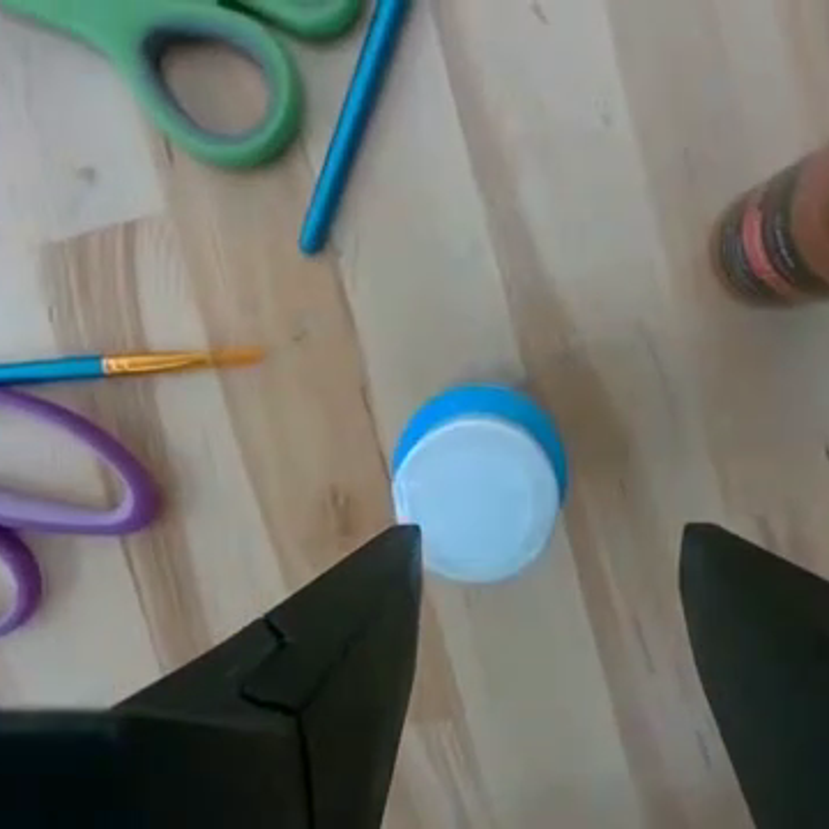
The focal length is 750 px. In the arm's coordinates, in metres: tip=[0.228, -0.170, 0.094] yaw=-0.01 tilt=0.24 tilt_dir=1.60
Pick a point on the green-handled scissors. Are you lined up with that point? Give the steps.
Green-handled scissors: pixel (141, 33)
Spot straight below the gripper: (552, 536)
Gap right in the picture ≈ -0.106 m
Gap up in the picture ≈ 0.115 m
Picture right, in the arm's axes = (cos(yaw), sin(yaw)) = (cos(-0.01), sin(-0.01)) = (1.000, -0.010)
Picture up, in the arm's axes = (-sin(yaw), cos(yaw)) = (0.010, 1.000)
Move = gap right × picture right + gap up × picture up = -0.106 × (1.000, -0.010) + 0.115 × (0.010, 1.000) = (-0.105, 0.116) m
Target = tip + move = (0.228, -0.170) + (-0.105, 0.116) = (0.123, -0.054) m
Length of the move = √((-0.105)² + 0.116²) = 0.156 m
Lined up (within 0.02 m)? 0.156 ≥ 0.02, so no
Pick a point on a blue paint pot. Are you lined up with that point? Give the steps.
Blue paint pot: pixel (477, 452)
Spot straight below the gripper: (552, 536)
Gap right in the picture ≈ -0.012 m
Gap up in the picture ≈ 0.014 m
Picture right, in the arm's axes = (cos(yaw), sin(yaw)) = (cos(-0.01), sin(-0.01)) = (1.000, -0.010)
Picture up, in the arm's axes = (-sin(yaw), cos(yaw)) = (0.010, 1.000)
Move = gap right × picture right + gap up × picture up = -0.012 × (1.000, -0.010) + 0.014 × (0.010, 1.000) = (-0.012, 0.014) m
Target = tip + move = (0.228, -0.170) + (-0.012, 0.014) = (0.216, -0.156) m
Length of the move = √((-0.012)² + 0.014²) = 0.018 m
Lined up (within 0.02 m)? 0.018 < 0.02, so yes
